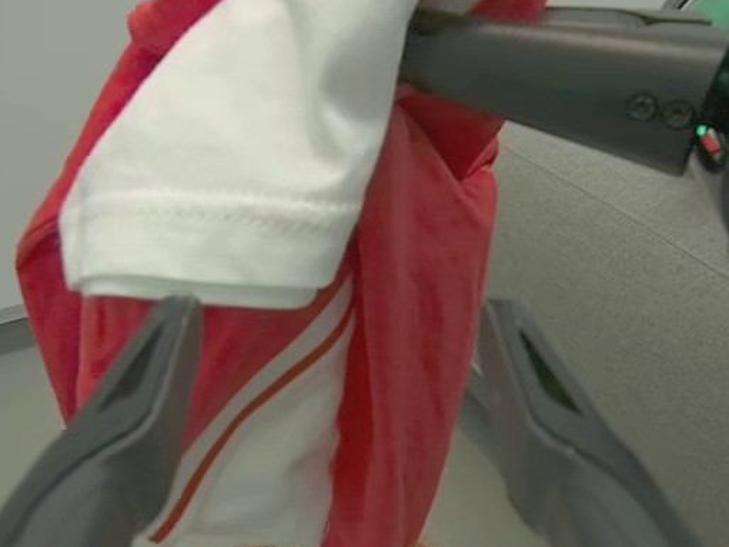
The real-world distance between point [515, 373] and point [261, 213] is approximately 0.06 m.
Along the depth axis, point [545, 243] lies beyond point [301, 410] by 0.42 m.
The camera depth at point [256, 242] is 0.13 m.
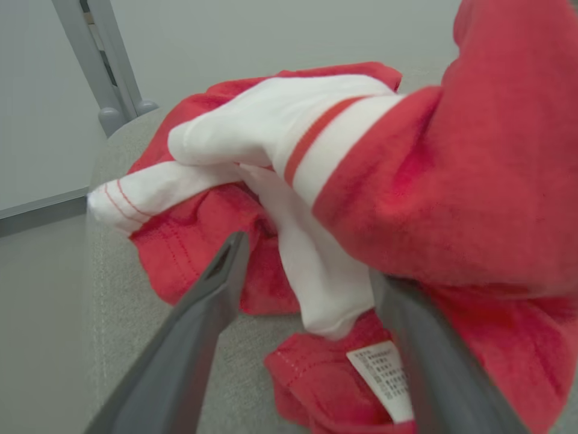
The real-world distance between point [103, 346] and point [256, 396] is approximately 0.10 m.
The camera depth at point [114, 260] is 0.20 m.
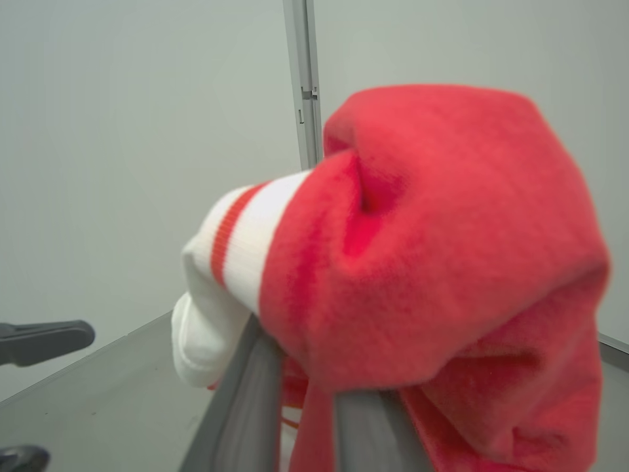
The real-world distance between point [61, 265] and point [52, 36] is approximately 0.41 m.
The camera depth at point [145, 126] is 0.61 m.
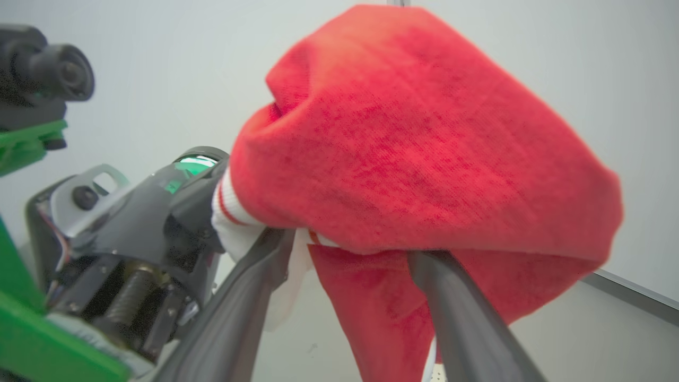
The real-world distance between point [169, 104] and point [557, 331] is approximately 1.06 m.
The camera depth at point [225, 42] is 0.57 m.
